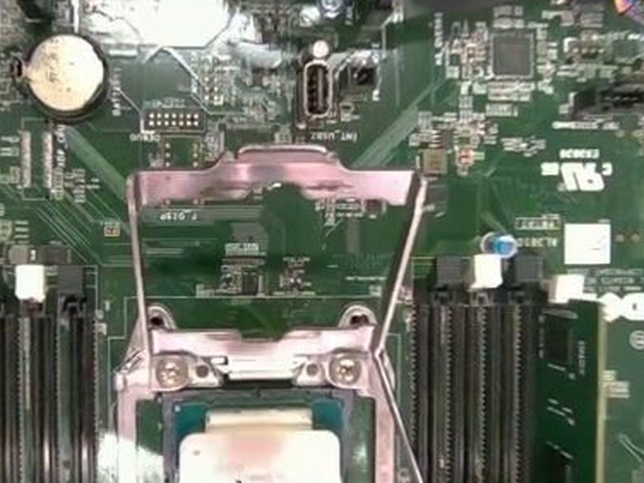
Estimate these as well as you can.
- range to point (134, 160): 18.1 cm
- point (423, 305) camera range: 19.3 cm
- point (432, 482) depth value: 19.3 cm
